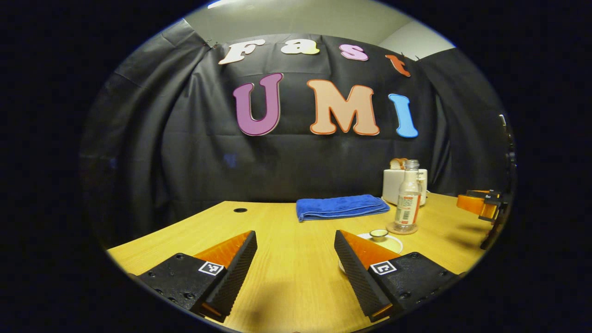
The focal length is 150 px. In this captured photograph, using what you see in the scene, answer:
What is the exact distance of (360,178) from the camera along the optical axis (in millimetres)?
635

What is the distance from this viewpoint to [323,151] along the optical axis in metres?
0.640

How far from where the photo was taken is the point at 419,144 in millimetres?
588

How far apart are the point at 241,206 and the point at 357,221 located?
46.8 cm

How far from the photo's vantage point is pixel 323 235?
1.076 ft

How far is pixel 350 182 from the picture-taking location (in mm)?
639

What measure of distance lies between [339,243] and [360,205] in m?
0.437

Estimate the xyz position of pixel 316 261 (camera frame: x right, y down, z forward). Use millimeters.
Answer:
(37, 186, 213)

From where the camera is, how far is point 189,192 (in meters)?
0.538

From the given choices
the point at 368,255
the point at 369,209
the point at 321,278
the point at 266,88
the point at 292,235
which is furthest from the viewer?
the point at 266,88

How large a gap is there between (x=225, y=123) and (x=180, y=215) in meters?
0.536

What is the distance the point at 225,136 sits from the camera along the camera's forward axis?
2.080ft

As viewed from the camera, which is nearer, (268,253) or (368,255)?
(368,255)

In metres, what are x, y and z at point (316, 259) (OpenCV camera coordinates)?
(0.038, 0.186, 0.220)

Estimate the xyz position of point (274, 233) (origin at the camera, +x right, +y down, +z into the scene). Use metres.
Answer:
(-0.052, 0.189, 0.342)

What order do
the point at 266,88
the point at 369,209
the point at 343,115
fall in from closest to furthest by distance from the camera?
the point at 369,209, the point at 266,88, the point at 343,115

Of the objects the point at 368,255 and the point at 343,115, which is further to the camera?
the point at 343,115

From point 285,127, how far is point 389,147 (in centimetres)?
51.4

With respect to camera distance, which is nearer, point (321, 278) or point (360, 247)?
point (360, 247)

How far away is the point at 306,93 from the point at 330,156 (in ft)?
1.196

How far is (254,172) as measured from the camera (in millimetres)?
666

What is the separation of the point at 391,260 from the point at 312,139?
61.4 centimetres

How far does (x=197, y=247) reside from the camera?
21.7cm
